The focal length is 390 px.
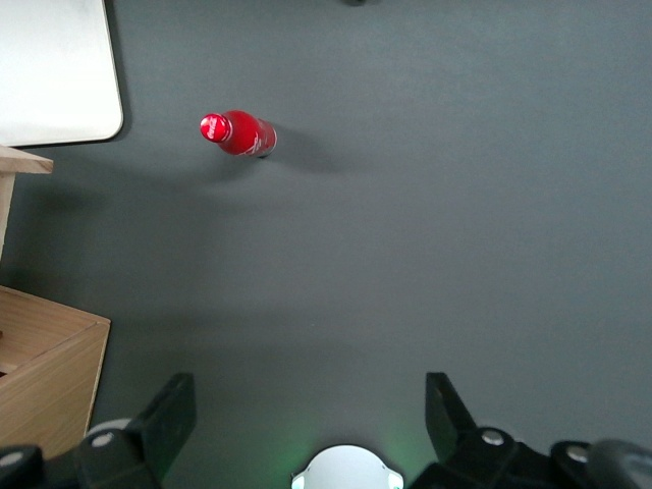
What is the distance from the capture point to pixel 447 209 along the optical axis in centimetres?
57.2

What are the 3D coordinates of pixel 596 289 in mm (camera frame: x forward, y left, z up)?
(580, -397, -67)

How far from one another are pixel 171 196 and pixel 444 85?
0.427 meters

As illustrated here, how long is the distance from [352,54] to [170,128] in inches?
11.09

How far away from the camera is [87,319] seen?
24.03 inches

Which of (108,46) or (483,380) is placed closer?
(108,46)

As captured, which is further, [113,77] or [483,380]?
[483,380]

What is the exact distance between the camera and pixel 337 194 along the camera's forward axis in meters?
0.577

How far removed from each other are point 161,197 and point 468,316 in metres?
0.503

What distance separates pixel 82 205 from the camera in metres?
0.605

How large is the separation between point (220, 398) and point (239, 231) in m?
0.288

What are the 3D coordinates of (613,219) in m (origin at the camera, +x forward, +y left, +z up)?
(0.557, -0.406, 0.037)

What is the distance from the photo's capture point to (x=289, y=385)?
0.646 meters

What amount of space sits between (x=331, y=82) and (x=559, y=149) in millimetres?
330

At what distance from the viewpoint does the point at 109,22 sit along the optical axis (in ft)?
1.760

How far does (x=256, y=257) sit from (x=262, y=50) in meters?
0.297

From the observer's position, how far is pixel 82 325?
594mm

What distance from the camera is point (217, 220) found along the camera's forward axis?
59.6 cm

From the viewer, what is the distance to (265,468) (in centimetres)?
68.0

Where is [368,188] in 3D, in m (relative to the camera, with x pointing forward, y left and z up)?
(0.572, -0.055, 0.082)
